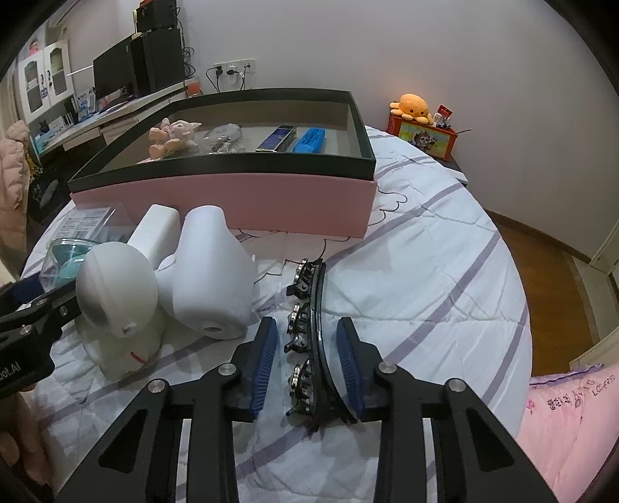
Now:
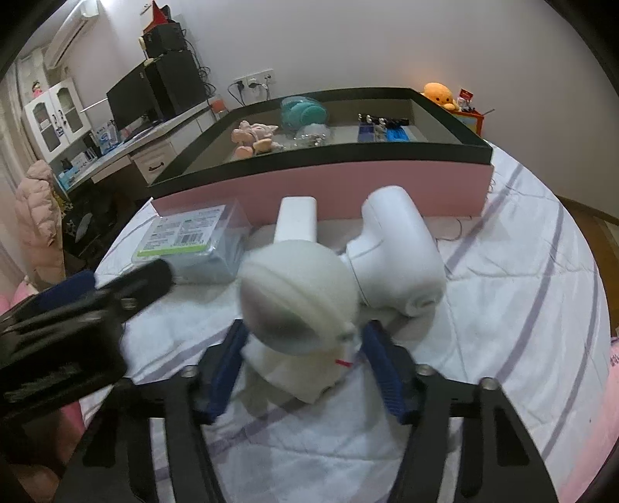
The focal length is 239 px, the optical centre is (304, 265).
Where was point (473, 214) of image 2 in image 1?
[354, 236]
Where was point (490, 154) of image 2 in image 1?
[373, 168]
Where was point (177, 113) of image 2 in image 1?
[152, 90]
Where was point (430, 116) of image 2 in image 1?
[353, 124]
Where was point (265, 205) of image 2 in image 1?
[143, 208]
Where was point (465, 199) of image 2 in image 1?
[336, 217]
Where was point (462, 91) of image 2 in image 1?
[441, 107]
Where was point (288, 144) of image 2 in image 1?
[208, 142]
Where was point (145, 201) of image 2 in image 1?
hidden
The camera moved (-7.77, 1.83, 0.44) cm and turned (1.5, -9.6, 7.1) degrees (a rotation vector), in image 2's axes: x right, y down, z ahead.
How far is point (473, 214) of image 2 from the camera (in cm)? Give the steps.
Same point in image 1: (354, 236)
Lens distortion: too large to triangulate
Estimated depth ≈ 15.1 cm
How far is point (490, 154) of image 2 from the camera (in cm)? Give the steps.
Same point in image 1: (373, 168)
Lens distortion: too large to triangulate
Estimated depth ≈ 11.4 cm
